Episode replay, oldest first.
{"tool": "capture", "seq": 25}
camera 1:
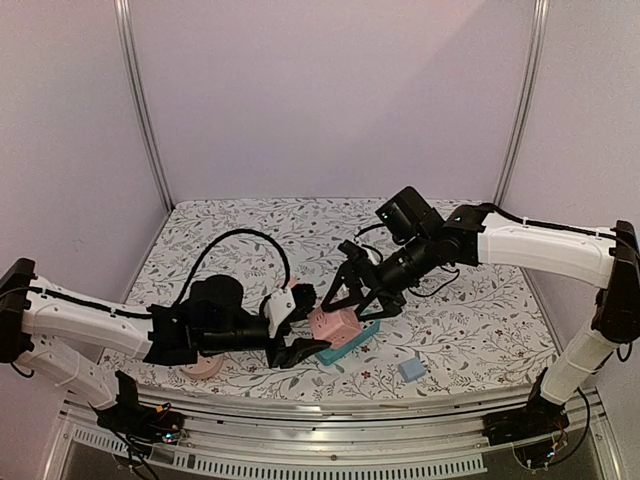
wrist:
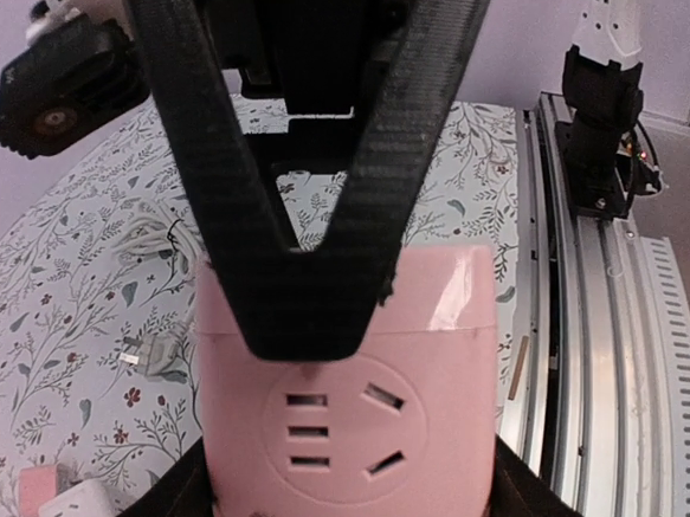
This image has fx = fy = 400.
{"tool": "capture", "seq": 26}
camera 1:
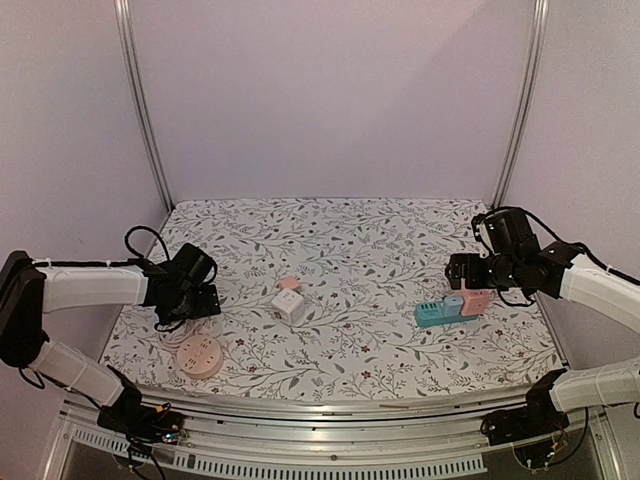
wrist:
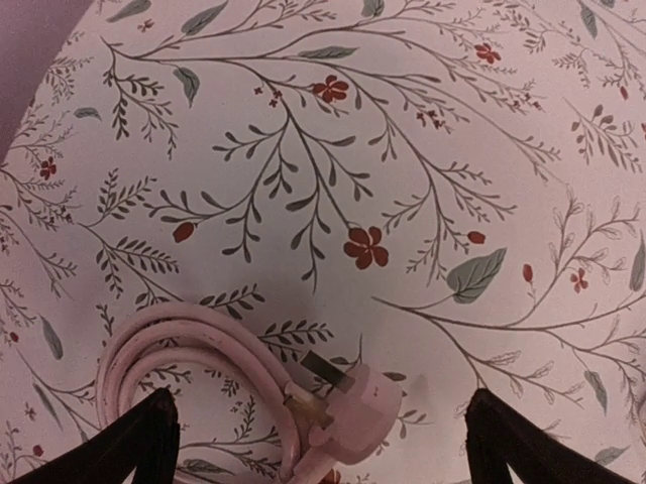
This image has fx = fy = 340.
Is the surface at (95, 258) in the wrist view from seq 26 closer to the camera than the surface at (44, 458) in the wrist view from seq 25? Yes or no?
yes

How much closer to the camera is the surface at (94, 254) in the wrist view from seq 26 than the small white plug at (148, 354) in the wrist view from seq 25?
14.5 cm

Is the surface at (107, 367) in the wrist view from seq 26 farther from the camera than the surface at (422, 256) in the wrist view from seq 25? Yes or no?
yes

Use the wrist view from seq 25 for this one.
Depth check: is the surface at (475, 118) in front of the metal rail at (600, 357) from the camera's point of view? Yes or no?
no

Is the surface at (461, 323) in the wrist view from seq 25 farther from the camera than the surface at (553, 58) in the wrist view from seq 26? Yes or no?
no

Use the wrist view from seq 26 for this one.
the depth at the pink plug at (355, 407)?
10.2 cm

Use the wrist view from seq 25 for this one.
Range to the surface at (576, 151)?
40.2 cm

